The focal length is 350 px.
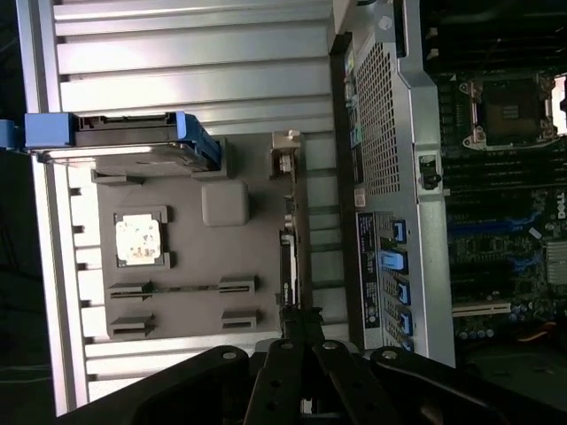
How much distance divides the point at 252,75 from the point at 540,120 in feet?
0.981

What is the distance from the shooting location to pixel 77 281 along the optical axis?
36.9cm

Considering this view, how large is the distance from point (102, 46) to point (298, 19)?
207mm

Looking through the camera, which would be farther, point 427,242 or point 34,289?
point 34,289

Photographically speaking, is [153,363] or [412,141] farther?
[153,363]

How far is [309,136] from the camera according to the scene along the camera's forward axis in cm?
36.8

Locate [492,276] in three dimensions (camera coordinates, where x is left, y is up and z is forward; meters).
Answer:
(-0.216, -0.062, 0.356)

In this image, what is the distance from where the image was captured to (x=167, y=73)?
14.34 inches

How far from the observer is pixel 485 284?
0.355m

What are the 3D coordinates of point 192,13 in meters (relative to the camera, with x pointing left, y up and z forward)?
(0.094, 0.213, 0.361)

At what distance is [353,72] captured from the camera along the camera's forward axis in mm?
319

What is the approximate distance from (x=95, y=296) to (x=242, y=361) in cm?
33.1

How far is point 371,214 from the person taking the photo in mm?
355

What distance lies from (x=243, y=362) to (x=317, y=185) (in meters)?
0.284

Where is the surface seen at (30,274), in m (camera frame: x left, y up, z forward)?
(0.842, -0.194, 1.152)

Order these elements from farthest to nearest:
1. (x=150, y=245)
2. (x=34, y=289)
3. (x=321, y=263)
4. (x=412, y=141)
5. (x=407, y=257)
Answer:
1. (x=34, y=289)
2. (x=321, y=263)
3. (x=150, y=245)
4. (x=407, y=257)
5. (x=412, y=141)

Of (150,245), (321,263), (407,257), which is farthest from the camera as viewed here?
(321,263)

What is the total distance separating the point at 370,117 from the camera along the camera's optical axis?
279 mm

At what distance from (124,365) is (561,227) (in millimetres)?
483

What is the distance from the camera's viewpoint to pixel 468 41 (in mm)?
348

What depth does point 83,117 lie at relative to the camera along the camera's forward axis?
21.1cm

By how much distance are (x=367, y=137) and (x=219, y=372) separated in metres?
0.245

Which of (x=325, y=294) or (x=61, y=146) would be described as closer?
(x=61, y=146)
